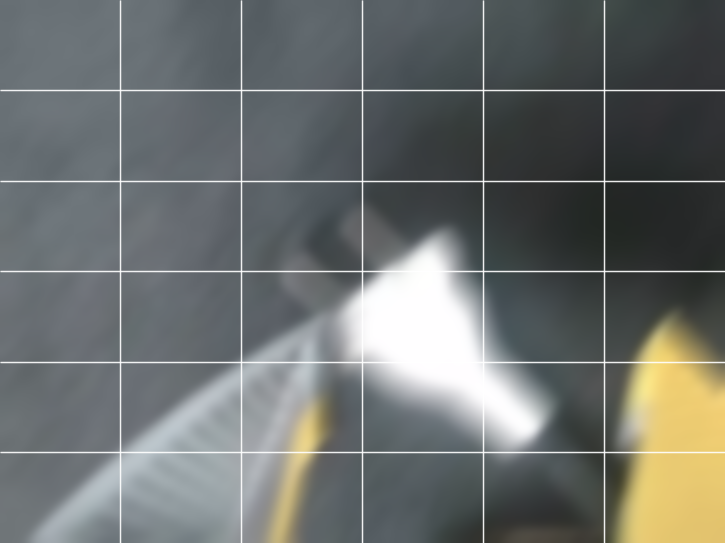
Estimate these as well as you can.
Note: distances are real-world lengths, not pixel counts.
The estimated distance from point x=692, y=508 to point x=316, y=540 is 9cm.
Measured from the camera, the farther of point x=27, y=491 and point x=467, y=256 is point x=27, y=491.
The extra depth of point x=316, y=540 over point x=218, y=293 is 3cm.
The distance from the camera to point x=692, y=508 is 9cm.
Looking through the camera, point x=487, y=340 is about 14cm away.
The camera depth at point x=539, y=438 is 15cm.
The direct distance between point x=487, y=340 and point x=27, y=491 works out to 10cm.
